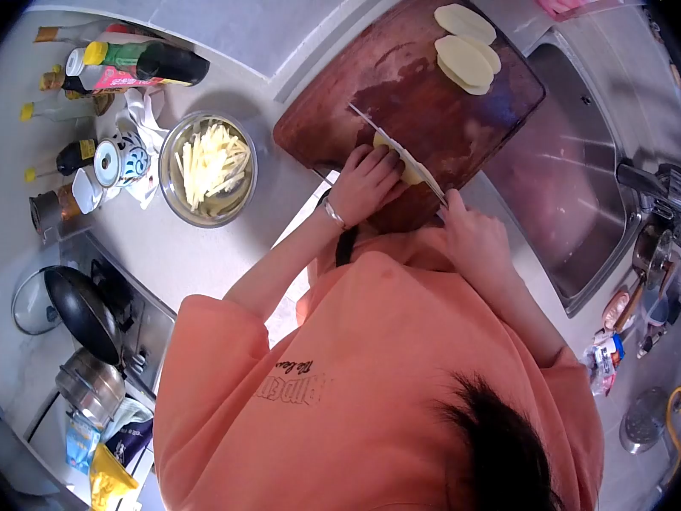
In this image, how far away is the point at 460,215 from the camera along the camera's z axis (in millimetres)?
251

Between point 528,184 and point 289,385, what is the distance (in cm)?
67.1

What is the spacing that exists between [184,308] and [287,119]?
296 millimetres

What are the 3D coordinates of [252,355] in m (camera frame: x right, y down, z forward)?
(-0.093, 0.105, 0.251)

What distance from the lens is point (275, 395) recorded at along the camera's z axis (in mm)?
168

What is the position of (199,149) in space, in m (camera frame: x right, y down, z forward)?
(-0.227, -0.173, 0.354)

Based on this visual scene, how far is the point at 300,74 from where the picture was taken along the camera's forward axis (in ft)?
1.01

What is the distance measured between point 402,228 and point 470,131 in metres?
0.19

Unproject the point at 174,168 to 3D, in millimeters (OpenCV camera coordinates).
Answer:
(-283, -150, 365)

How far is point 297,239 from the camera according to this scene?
36.2 centimetres

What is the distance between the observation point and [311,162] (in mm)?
366

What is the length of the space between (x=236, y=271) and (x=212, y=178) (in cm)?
19.2

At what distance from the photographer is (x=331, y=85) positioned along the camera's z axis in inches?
12.25

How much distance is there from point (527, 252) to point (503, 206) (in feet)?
0.38

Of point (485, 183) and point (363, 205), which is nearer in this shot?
point (363, 205)

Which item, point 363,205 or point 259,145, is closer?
point 363,205

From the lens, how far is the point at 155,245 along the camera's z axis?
0.47 m

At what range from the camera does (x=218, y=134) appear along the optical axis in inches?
13.67

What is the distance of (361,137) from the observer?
13.41 inches

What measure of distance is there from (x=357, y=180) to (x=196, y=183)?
0.27 meters
